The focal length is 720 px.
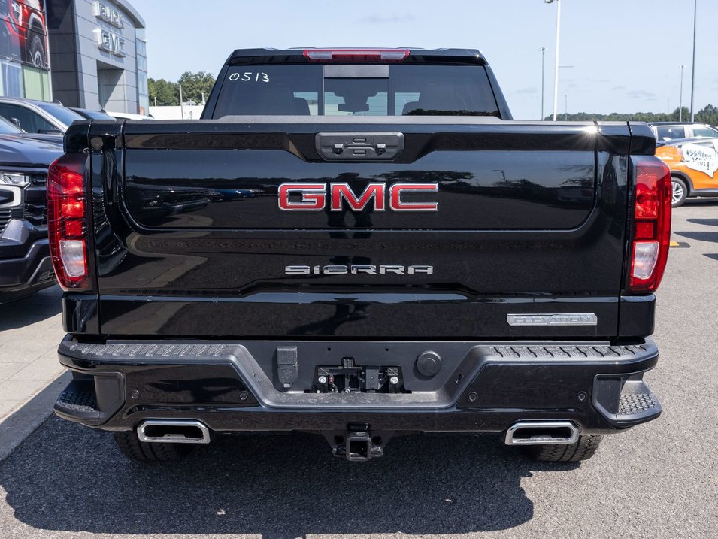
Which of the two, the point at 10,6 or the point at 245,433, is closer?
the point at 245,433

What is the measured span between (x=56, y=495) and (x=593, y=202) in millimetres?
2706

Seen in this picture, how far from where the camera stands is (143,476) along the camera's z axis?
353 centimetres

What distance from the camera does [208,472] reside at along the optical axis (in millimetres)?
3563

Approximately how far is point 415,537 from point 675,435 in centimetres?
185

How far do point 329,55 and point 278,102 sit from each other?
16.1 inches

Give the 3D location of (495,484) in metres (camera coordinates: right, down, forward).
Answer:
(0.66, 1.04, 3.46)

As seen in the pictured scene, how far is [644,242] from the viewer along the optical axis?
2.67m

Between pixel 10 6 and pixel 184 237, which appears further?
pixel 10 6

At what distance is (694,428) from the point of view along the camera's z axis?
4.10 meters

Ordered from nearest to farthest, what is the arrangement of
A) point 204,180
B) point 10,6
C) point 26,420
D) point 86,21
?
point 204,180 < point 26,420 < point 10,6 < point 86,21

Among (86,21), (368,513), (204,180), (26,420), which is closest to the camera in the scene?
(204,180)

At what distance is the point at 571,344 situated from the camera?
2.73m

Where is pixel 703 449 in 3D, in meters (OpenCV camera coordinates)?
(1.83, 0.96, 3.82)

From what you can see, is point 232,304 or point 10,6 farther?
point 10,6

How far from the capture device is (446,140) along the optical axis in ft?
8.61

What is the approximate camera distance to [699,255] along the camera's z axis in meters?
10.1

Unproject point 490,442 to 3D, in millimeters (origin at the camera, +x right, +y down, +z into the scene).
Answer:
(722, 949, 3942)

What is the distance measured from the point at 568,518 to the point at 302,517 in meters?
1.16

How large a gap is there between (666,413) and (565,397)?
2014 mm

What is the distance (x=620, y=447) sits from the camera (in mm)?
3866

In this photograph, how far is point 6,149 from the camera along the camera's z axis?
18.9ft

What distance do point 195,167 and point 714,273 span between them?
8.04 m
